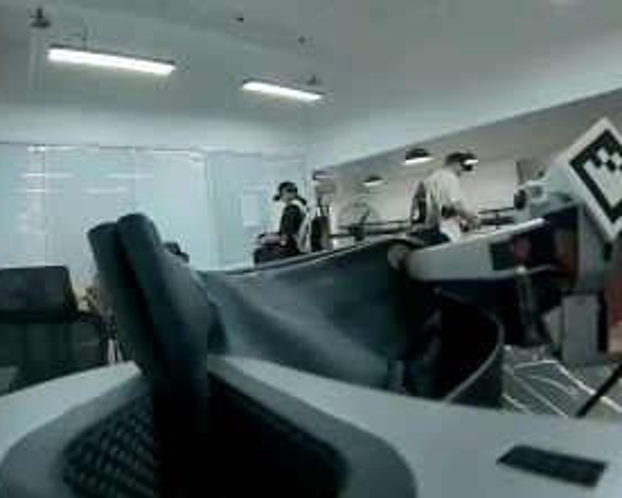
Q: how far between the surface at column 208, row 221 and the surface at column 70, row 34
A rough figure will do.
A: 3.1 m
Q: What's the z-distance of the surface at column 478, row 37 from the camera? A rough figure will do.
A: 4.4 m
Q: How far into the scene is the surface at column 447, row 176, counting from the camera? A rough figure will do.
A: 3.4 m
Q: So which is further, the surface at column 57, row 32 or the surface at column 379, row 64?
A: the surface at column 379, row 64
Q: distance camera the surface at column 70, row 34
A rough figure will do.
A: 2.6 m
